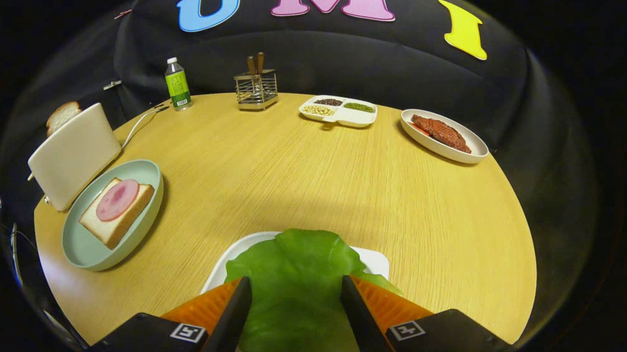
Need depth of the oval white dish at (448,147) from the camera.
29.3 centimetres
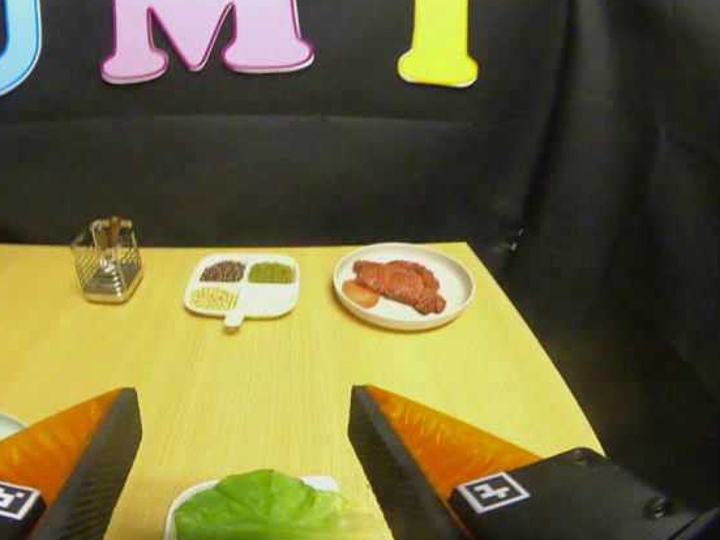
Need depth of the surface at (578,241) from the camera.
81.4 centimetres
